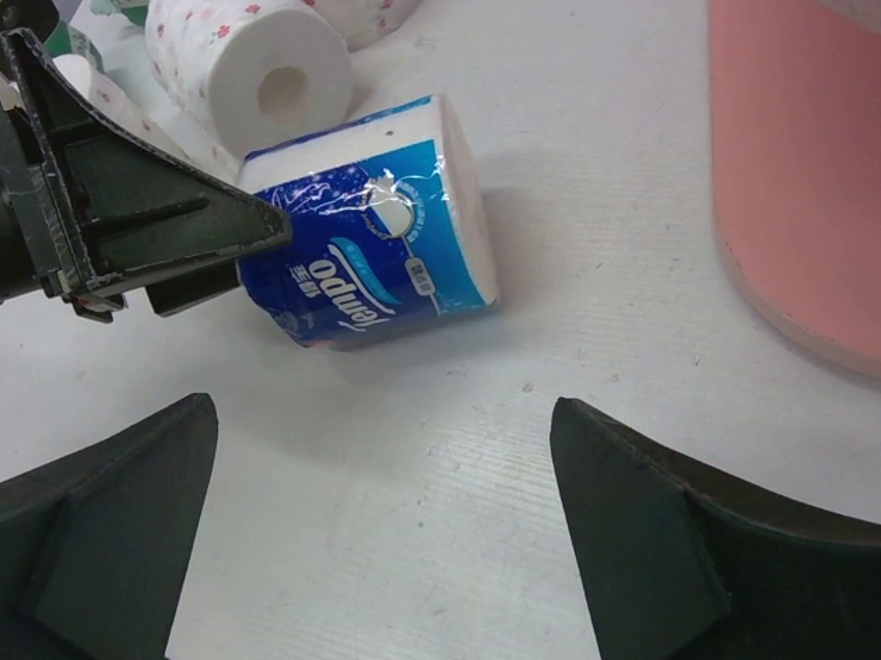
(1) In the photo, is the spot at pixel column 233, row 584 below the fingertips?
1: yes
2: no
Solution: 1
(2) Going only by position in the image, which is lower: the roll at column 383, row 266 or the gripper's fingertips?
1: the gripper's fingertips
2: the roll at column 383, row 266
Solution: 1
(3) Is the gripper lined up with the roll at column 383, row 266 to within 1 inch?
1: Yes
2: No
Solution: 2
